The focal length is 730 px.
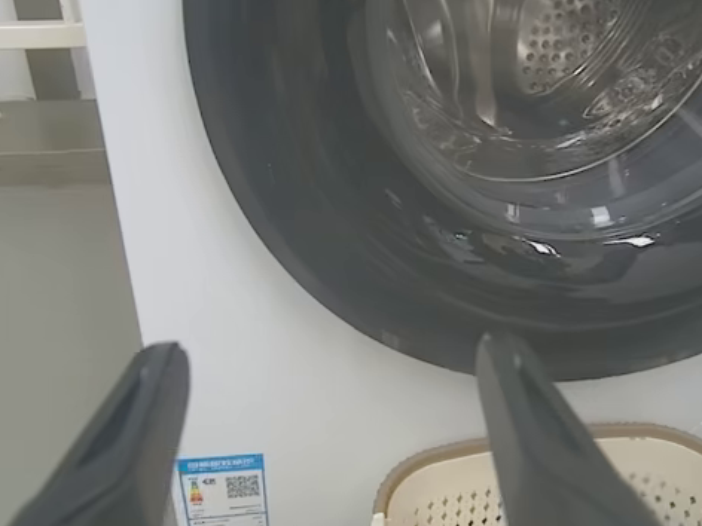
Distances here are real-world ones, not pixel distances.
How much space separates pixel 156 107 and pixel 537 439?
358 mm

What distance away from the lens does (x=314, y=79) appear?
15.50 inches

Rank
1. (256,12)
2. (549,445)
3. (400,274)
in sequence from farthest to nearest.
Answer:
(400,274) > (256,12) > (549,445)

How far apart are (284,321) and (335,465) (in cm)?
15.0

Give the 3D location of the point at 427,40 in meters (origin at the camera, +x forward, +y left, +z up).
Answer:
(0.453, -0.047, 0.138)

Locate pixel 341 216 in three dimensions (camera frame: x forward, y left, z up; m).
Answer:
(0.432, 0.006, 0.027)

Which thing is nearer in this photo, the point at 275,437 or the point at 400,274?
the point at 400,274

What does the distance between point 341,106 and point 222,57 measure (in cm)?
7.6

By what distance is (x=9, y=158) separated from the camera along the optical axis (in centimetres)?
115.8

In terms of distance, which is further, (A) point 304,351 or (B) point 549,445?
(A) point 304,351

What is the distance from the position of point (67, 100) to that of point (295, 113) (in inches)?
39.70

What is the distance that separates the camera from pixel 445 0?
445mm

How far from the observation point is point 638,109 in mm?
500

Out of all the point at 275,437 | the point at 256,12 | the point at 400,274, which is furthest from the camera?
the point at 275,437

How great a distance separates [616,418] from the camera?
60.5cm

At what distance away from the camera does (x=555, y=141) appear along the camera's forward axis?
50.6cm

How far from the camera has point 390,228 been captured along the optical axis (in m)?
0.447

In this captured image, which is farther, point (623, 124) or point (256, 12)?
point (623, 124)

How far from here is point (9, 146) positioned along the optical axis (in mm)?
1158

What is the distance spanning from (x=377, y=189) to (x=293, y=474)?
0.851ft

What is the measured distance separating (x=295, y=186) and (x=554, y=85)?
197mm

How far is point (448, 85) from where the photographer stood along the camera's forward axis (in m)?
0.474

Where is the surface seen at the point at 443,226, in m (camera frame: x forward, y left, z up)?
(0.465, -0.058, 0.022)
